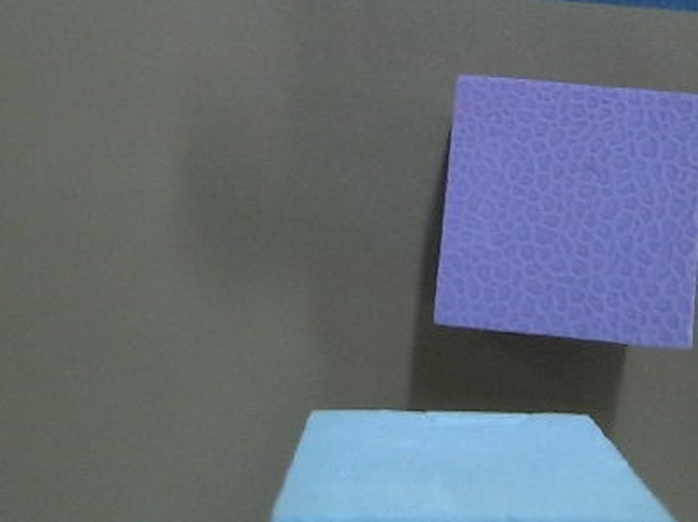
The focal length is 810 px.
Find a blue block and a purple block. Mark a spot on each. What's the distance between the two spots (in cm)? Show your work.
Blue block: at (417, 501), depth ≈ 11.8 cm
Purple block: at (574, 181), depth ≈ 19.4 cm
Offset across the image ≈ 6.0 cm
Depth offset = 19.4 − 11.8 = 7.6 cm
Total distance = √(offset across the image² + depth offset²) = √(6.0² + 7.6²) = 9.7 cm
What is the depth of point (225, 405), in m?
0.256
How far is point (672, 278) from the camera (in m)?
0.191
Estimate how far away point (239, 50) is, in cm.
26.3
